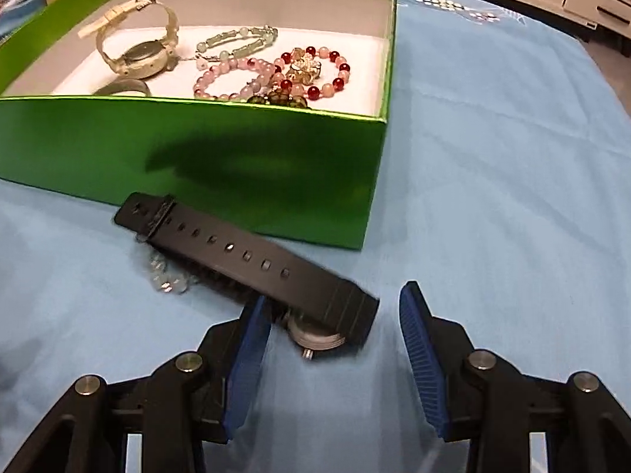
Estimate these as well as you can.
<question>To set a sponge in the opposite half of the image from the black watch strap near [191, 235], should the robot put it in the right or left half?</question>
<answer>Right.</answer>
<question>Which vertical edge of the frame is the closest one to the black watch strap near [191, 235], left or right?</question>
<answer>Left.</answer>
